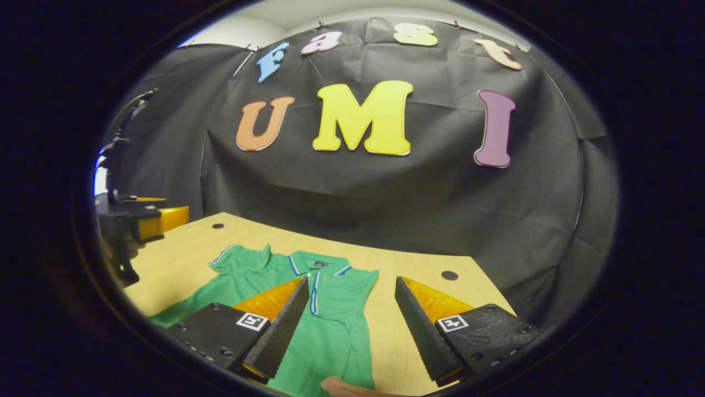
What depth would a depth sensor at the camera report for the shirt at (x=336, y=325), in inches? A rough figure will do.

10

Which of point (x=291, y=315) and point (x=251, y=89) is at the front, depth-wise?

point (x=291, y=315)

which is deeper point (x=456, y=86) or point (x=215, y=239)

point (x=215, y=239)

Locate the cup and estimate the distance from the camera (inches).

Not in this picture.

